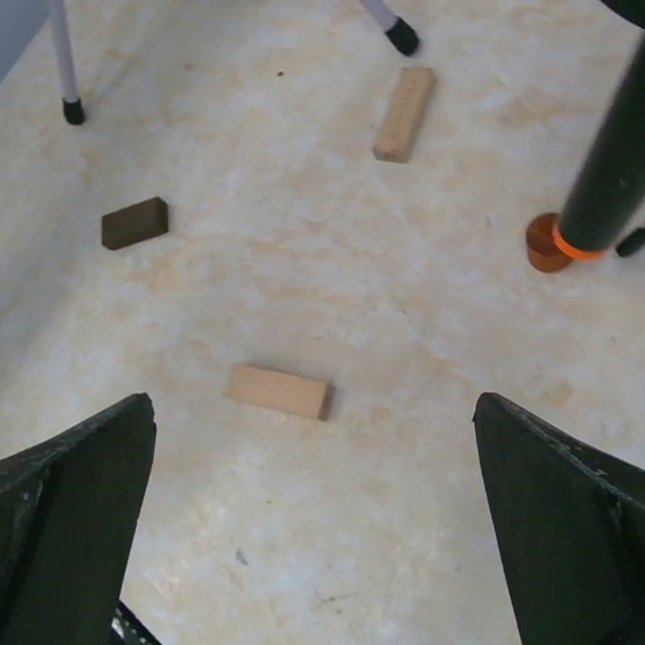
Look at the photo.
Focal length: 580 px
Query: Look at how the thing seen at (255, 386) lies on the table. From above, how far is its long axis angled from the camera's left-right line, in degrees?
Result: About 17°.
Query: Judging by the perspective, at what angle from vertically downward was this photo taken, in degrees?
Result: About 28°.
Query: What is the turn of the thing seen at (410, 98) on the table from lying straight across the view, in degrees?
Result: About 69°.
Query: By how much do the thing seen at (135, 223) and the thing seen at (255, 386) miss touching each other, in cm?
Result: About 15.1 cm.
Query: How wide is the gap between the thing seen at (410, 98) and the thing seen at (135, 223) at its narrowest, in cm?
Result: About 18.5 cm.
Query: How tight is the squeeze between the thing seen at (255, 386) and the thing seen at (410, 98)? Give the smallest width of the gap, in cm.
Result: About 17.6 cm.
